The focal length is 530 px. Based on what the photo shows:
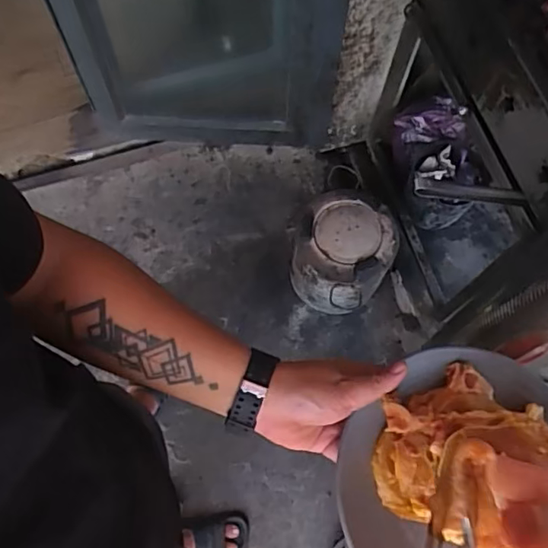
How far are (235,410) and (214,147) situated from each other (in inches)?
58.87

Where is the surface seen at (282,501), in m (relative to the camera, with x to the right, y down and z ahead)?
(0.025, 0.642, 1.508)

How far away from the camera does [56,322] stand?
17.29 inches

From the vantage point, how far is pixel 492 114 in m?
1.033

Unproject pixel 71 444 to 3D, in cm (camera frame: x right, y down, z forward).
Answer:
(-12.4, 10.5, 32.6)

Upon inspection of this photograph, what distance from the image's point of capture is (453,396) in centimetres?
49.4

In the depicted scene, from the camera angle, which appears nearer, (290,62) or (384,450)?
(384,450)

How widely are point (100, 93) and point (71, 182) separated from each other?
0.306 meters

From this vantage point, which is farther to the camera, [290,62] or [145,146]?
[145,146]

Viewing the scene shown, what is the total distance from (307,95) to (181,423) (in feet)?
3.461

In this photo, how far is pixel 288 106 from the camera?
168.5cm

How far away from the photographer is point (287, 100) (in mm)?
1678

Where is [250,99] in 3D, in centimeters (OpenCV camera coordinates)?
(-7.7, -55.8, 170.6)

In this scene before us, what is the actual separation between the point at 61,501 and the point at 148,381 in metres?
0.165

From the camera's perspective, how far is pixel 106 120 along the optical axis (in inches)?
72.71

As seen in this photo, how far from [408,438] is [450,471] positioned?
62 mm

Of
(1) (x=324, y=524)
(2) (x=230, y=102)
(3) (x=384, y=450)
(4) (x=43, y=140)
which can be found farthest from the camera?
(4) (x=43, y=140)

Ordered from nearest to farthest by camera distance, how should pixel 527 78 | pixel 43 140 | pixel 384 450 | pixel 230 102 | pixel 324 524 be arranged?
pixel 384 450 < pixel 527 78 < pixel 324 524 < pixel 230 102 < pixel 43 140

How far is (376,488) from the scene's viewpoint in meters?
0.473

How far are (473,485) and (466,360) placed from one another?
12.6cm

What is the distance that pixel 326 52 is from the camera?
58.11 inches

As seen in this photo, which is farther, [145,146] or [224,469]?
[145,146]

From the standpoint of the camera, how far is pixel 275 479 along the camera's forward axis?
1.533m
